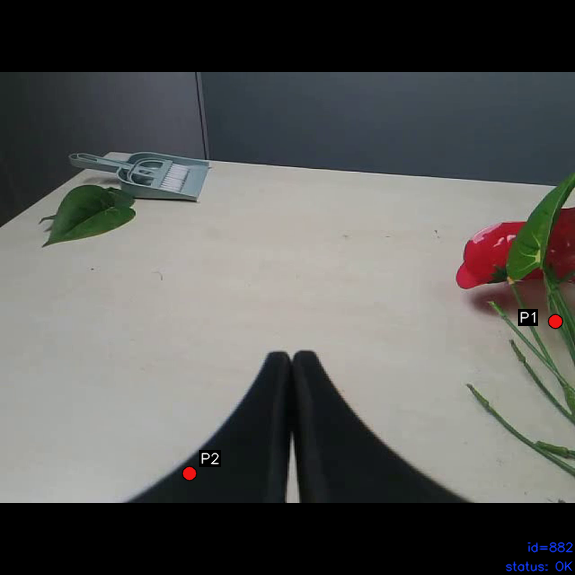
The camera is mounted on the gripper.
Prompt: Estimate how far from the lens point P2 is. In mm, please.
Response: 65 mm

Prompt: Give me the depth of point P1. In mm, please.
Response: 288 mm

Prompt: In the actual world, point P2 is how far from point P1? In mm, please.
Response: 292 mm

